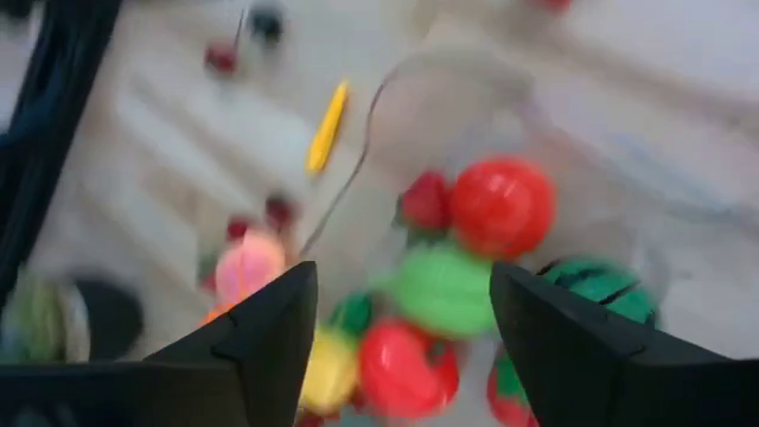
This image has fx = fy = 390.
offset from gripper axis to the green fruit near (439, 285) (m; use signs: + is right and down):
(+0.021, +0.052)
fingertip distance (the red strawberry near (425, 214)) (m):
0.116
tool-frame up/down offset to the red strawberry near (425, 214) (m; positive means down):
+0.024
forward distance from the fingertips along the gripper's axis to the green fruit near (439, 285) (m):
0.081
